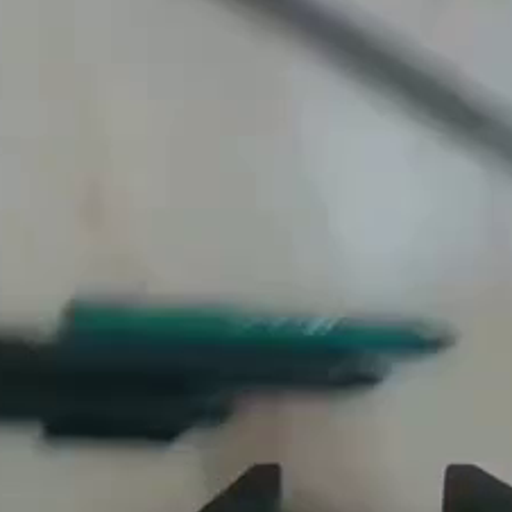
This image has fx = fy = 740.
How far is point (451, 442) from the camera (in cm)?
17.4
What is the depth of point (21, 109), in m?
0.165
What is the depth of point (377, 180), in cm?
17.2
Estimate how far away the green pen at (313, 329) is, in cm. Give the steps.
Actual size ≈ 9.0 cm
Opposite edges: (62, 319), (452, 336)
Size in the image = sqrt((452 - 62)^2 + (336 - 319)^2) = 390 px
Distance from the camera = focal length * actual size / size in the image = 740 * 9.0 / 390 = 17.1 cm
